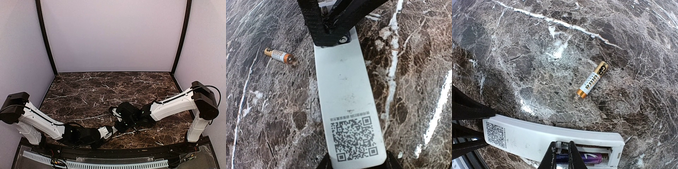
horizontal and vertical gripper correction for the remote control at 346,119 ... Left 8 millimeters, up 30 millimeters
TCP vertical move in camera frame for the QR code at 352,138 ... Up
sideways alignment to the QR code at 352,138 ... Left 4 millimeters
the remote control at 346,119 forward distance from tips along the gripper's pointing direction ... 8 millimeters
